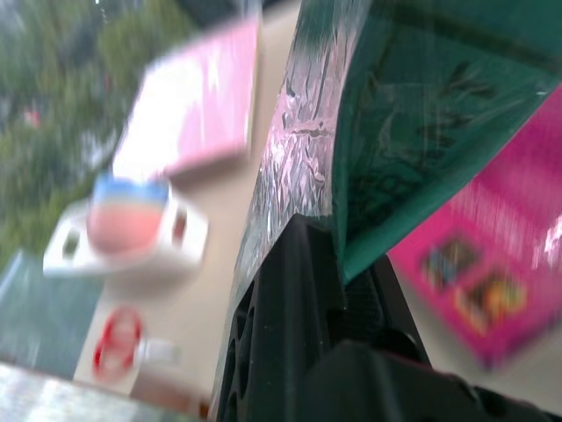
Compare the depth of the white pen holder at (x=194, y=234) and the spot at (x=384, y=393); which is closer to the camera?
The spot at (x=384, y=393)
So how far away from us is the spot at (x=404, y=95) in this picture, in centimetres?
7.6 cm
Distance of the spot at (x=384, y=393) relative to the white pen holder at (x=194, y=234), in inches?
15.4 in
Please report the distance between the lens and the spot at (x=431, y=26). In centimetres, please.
7.1 cm
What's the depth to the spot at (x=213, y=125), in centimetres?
46.1 cm
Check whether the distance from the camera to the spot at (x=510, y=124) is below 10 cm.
Yes
